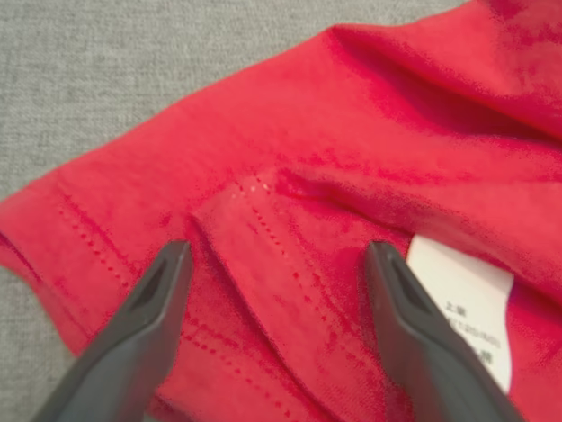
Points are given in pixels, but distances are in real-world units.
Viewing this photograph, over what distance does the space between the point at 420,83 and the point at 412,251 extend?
0.054m

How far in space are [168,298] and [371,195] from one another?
0.053 meters

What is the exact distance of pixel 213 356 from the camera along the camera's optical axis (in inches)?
3.43

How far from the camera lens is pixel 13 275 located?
91 millimetres

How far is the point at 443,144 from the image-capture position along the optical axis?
12.2cm

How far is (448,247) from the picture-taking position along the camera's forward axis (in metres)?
0.107

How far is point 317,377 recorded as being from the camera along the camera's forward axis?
8.5 centimetres

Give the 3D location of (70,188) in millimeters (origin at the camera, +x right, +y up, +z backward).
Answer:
(-47, 5, -96)

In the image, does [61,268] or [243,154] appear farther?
[243,154]

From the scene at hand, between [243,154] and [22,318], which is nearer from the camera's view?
[22,318]

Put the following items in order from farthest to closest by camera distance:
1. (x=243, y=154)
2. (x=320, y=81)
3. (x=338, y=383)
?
(x=320, y=81)
(x=243, y=154)
(x=338, y=383)

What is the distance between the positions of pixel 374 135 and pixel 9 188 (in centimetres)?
9.3

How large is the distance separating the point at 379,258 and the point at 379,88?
2.38 inches

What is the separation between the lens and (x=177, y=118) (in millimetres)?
112

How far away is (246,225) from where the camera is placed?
9.8 centimetres

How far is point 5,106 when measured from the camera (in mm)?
111

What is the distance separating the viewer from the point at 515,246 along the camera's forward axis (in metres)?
0.100

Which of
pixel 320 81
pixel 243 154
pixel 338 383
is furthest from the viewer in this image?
pixel 320 81

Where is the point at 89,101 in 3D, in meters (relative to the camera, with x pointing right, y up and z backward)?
(-0.052, 0.030, -0.117)

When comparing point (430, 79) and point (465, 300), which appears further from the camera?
point (430, 79)

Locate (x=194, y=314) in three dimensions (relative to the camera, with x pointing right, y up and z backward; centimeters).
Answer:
(-1.8, -2.2, -9.2)

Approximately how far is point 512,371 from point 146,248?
0.279ft
